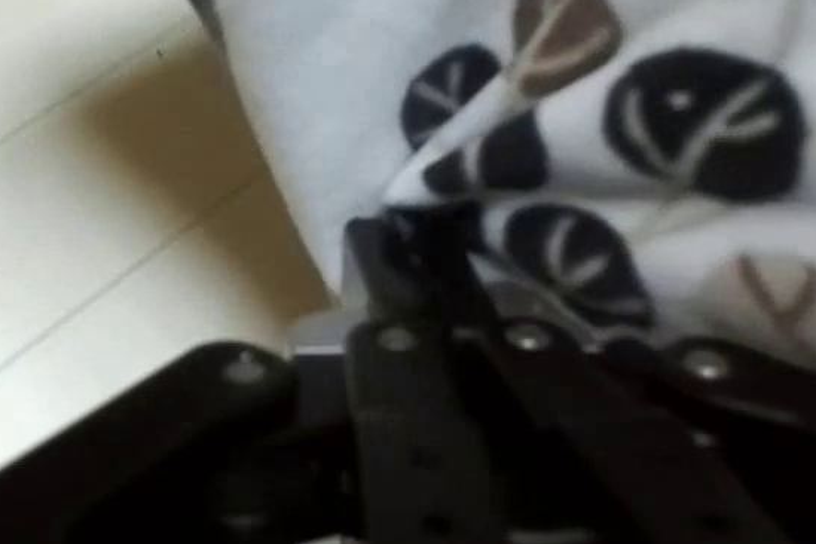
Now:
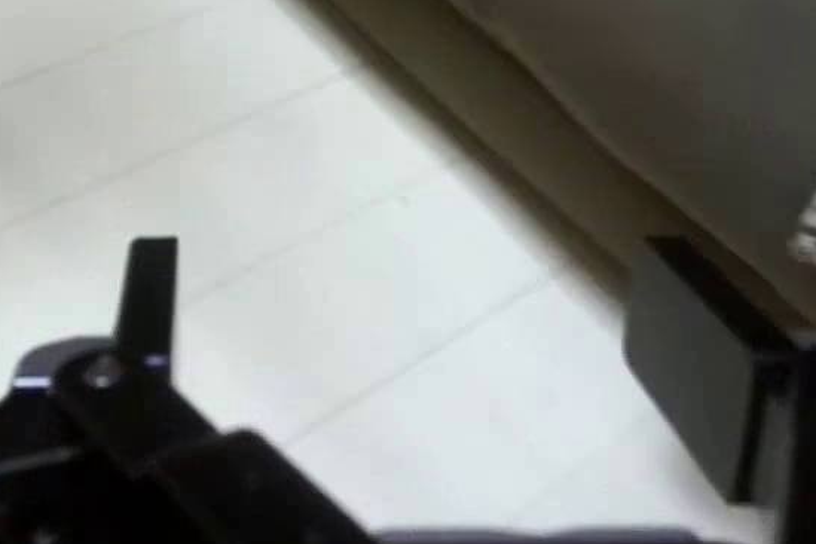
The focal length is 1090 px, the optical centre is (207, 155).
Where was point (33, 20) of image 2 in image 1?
out of view
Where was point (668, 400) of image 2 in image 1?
on the gripper
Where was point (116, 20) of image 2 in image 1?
out of view
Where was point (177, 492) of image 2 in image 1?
on the gripper
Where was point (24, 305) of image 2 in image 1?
out of view
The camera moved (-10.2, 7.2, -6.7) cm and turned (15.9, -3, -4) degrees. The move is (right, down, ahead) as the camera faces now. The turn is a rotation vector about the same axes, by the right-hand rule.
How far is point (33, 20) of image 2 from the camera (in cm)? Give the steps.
In image 1: out of view, so can't triangulate
Estimated depth: about 63.9 cm
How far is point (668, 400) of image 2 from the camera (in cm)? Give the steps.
In image 1: it moves with the camera, so can't triangulate
Estimated depth: about 15.3 cm
